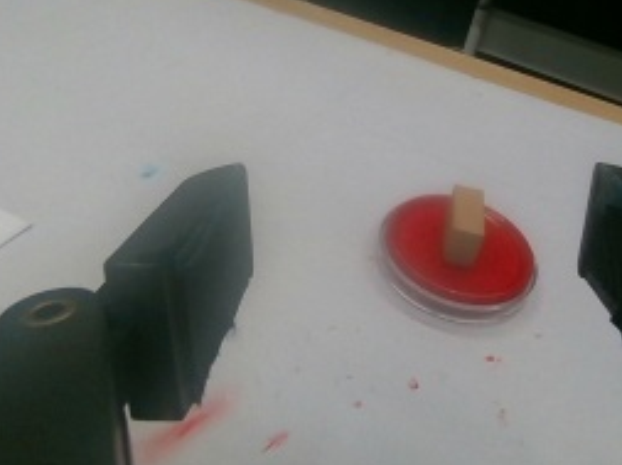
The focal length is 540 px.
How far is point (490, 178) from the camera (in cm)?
35.0
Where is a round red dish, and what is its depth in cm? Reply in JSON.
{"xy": [478, 291], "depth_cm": 24.3}
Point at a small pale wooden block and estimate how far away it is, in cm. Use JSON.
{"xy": [465, 222], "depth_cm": 24.4}
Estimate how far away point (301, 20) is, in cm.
50.7
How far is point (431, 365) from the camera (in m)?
0.23
